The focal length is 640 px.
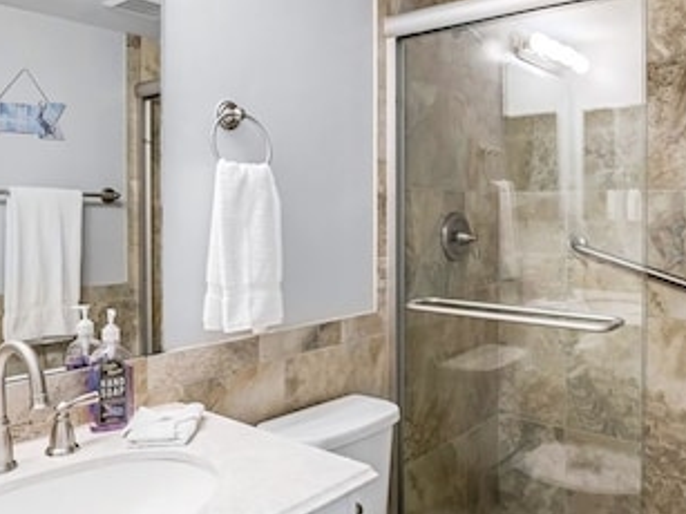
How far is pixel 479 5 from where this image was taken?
5.97ft

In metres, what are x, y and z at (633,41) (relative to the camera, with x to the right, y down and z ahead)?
(0.79, -0.59, 1.65)

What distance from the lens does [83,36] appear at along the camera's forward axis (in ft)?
4.47

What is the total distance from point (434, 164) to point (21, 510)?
146 centimetres

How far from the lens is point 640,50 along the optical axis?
1.65 meters

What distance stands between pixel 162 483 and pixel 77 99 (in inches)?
30.7

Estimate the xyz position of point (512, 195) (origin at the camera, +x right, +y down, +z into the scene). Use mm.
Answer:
(544, -197, 1991)

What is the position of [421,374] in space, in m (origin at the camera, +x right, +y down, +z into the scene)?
(0.27, 0.39, 2.15)

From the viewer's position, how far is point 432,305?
2.12 m

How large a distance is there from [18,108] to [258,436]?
79 centimetres

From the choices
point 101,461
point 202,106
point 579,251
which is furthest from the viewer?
point 579,251

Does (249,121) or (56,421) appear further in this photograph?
(249,121)

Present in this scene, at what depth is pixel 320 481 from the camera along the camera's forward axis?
3.56 ft

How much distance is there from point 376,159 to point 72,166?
0.96 m

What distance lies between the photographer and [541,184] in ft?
6.31

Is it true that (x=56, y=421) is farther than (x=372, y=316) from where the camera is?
No

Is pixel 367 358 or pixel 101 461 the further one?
pixel 367 358

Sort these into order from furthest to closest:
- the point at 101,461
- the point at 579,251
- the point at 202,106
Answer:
the point at 579,251 → the point at 202,106 → the point at 101,461

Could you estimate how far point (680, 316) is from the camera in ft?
7.26

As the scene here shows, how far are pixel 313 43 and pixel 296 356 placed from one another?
885mm

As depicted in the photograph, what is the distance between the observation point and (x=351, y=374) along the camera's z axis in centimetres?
198

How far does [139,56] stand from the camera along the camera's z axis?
4.69ft

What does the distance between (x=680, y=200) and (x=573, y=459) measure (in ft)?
3.24
